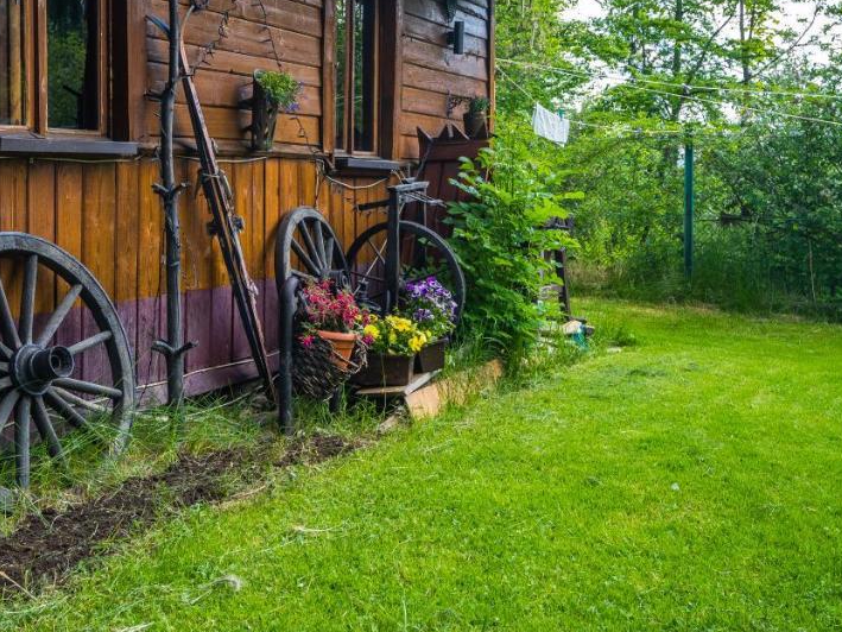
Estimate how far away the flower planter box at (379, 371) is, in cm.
436.3
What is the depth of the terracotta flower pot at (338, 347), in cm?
415.2
